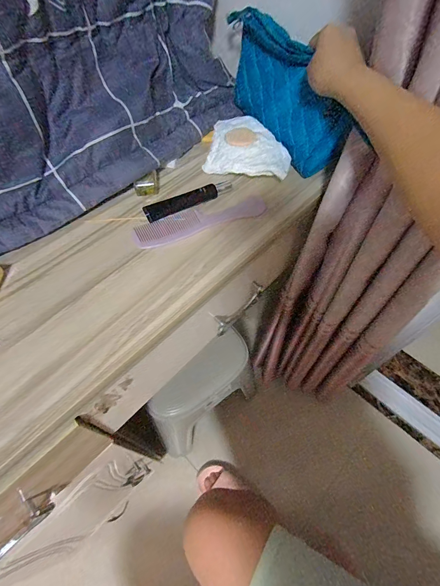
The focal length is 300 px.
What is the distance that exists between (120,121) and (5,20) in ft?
0.581

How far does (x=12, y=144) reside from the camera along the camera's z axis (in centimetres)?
37.6

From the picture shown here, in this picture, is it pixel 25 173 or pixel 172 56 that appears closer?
pixel 25 173

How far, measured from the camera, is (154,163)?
49.4cm

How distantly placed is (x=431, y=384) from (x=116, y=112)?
1179 millimetres

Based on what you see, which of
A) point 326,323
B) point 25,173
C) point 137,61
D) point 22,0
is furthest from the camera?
point 326,323

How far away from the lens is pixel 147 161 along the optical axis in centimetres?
48.8

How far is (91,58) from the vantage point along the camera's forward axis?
16.66 inches

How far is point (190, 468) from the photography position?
0.934 meters

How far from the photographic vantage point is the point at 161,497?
925 mm

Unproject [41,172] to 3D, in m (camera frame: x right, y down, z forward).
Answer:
(-0.247, -0.168, 0.420)

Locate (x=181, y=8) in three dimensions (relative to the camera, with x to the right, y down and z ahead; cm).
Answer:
(-6.2, -46.1, 48.9)

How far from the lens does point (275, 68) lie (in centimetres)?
48.3

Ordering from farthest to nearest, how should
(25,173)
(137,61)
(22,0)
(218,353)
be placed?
(218,353), (137,61), (25,173), (22,0)

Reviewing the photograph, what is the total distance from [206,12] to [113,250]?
1.452 feet

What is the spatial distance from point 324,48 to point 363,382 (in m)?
0.962

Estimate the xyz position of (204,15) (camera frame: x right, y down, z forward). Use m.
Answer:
(-0.026, -0.469, 0.512)

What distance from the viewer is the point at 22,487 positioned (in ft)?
1.117

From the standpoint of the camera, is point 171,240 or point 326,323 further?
point 326,323

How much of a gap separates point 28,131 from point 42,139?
19 millimetres

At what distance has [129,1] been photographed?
17.21 inches

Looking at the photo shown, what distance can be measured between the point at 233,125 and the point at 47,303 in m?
0.428

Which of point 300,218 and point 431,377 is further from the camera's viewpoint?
point 431,377
